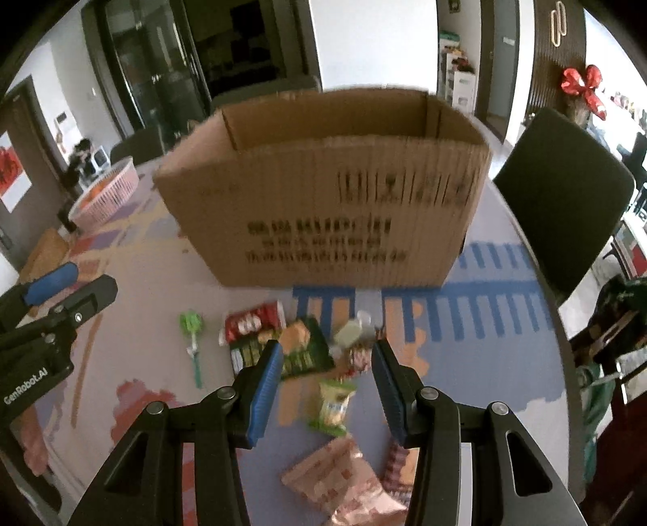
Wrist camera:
Estimate the real-world distance between the point at (321, 338) and the point at (405, 300).
a) 11.8 in
b) 6.3 in
c) 3.4 in
d) 22.1 in
c
Depth reading at the point at (321, 338)?
a) 17.1 in
b) 8.4 in
b
From this vantage point, how far off is the point at (384, 438)?
a) 11.2 in
b) 19.7 in
c) 6.3 in
c
